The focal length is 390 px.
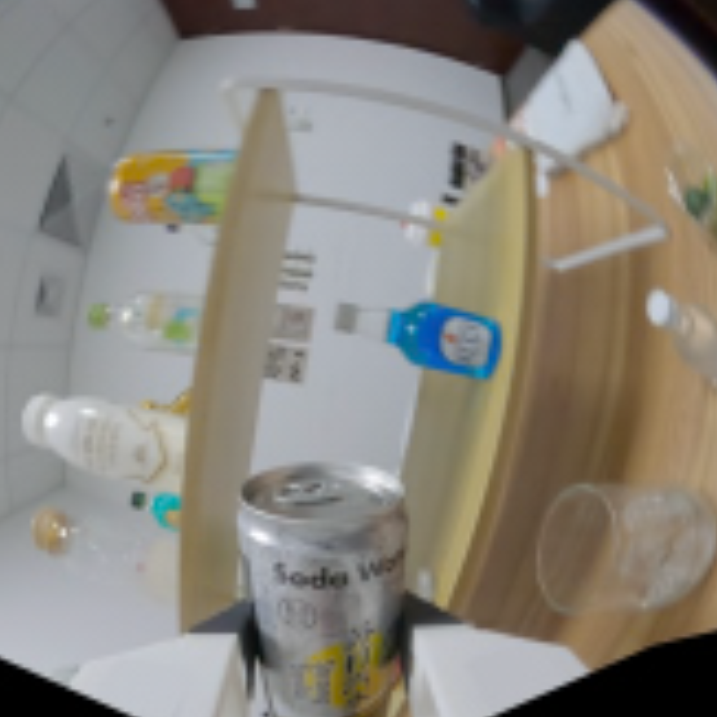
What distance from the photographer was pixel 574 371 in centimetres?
36.8

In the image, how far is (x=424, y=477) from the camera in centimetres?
31.6

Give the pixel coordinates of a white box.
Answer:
(569, 103)

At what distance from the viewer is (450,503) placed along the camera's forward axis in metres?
0.24

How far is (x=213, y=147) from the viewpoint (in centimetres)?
200.7

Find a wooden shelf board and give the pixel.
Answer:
(235, 358)

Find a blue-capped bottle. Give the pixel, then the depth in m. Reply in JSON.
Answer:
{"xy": [446, 336], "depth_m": 0.216}

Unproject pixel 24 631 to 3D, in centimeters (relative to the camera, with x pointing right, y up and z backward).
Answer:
(-112.5, -89.4, -64.4)

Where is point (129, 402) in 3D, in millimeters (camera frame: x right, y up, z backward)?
(-1311, -222, -1929)

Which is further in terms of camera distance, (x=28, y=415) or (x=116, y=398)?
(x=116, y=398)

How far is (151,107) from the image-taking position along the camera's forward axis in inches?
77.61

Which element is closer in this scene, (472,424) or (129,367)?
(472,424)

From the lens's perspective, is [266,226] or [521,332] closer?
[521,332]

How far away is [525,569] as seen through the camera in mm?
352

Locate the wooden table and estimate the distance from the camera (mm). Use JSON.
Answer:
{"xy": [591, 389], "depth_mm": 331}

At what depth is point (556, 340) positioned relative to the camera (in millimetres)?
413

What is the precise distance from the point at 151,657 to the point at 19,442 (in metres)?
2.24

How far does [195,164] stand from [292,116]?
233.9 centimetres

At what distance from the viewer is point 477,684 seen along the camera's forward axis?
0.06 m

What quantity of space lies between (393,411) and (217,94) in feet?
7.82

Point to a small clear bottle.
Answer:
(697, 336)

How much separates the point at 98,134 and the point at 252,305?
246.2 centimetres
